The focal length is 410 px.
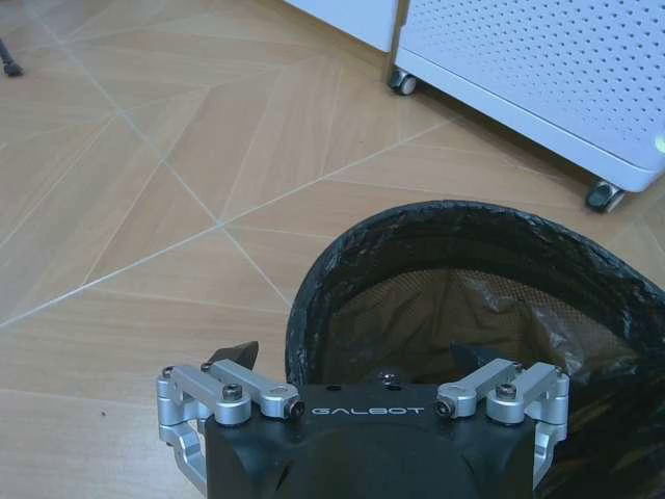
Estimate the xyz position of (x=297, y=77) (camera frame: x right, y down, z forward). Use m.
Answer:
(-0.087, -0.414, 0.950)

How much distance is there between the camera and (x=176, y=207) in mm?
631

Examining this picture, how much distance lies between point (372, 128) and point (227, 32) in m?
0.57

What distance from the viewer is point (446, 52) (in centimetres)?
79.2

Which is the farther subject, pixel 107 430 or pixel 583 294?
pixel 107 430

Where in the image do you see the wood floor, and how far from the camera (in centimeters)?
[157, 208], 62.8 centimeters

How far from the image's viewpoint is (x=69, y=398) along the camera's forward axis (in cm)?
42.6

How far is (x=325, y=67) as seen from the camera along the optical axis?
1.00 metres

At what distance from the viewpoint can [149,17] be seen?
1.13 m

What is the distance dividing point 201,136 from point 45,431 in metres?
0.54

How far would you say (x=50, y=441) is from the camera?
39.8 centimetres

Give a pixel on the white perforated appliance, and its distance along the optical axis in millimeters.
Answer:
[540, 73], 675 millimeters

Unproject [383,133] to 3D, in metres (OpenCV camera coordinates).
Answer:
(0.097, -0.242, 0.814)

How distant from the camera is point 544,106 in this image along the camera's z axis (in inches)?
27.36

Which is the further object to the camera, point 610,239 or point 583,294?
point 610,239

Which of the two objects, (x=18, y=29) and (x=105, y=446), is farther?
(x=18, y=29)

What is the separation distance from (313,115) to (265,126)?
0.345 feet

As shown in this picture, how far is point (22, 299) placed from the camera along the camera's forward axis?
0.50 m

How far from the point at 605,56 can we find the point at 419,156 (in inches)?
12.32
